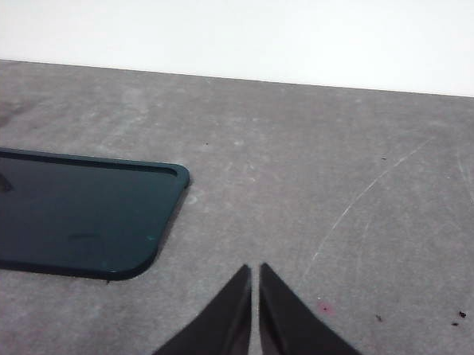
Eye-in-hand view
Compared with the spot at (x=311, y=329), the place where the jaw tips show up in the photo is higher.
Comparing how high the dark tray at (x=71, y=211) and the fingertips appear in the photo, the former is higher.
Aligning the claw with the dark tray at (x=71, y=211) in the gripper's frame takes 16.5cm left and 6.4cm down.
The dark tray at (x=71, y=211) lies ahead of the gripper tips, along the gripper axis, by 19.3cm.
